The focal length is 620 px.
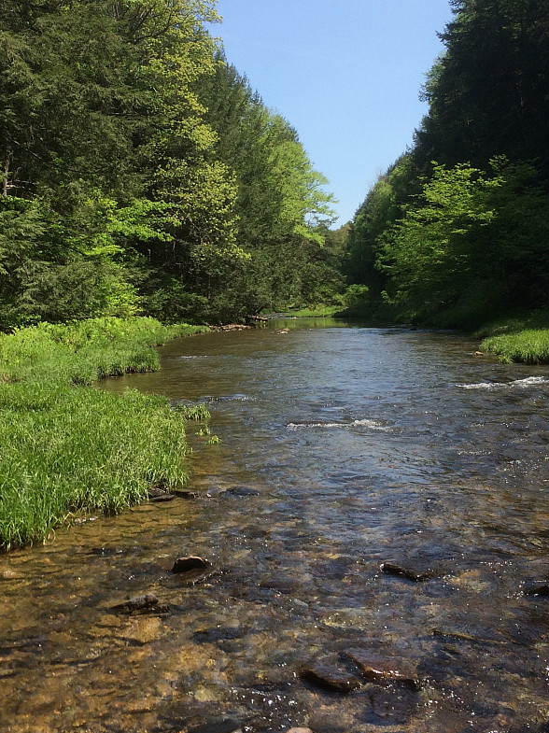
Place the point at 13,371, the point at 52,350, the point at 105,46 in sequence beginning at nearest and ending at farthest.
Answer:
the point at 13,371
the point at 52,350
the point at 105,46

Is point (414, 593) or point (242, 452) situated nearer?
point (414, 593)

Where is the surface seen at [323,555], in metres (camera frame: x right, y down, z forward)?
(0.45, 1.70, 5.91)

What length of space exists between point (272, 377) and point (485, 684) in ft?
44.5

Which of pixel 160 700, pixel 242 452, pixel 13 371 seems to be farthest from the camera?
pixel 13 371

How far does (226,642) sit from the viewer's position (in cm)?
448

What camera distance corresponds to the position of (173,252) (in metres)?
36.7

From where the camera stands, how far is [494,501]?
728 centimetres

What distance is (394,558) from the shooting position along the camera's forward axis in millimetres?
5831

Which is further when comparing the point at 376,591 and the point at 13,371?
the point at 13,371

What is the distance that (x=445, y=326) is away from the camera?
120ft

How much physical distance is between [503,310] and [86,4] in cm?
2254

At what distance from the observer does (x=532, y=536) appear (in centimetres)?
623

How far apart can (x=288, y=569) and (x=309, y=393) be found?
30.3 feet

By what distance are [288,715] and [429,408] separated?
31.3 ft

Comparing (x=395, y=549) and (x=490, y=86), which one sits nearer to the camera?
(x=395, y=549)

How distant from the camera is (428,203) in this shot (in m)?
48.5

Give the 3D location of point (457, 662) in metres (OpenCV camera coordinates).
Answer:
(1.17, 1.87, 4.20)

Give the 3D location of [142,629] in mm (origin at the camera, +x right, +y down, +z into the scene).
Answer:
(-942, 1854, 4648)

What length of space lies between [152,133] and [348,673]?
3286 cm

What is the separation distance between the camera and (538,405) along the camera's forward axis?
12.5 m

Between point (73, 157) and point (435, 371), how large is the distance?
1529cm

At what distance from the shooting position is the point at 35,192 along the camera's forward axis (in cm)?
2154
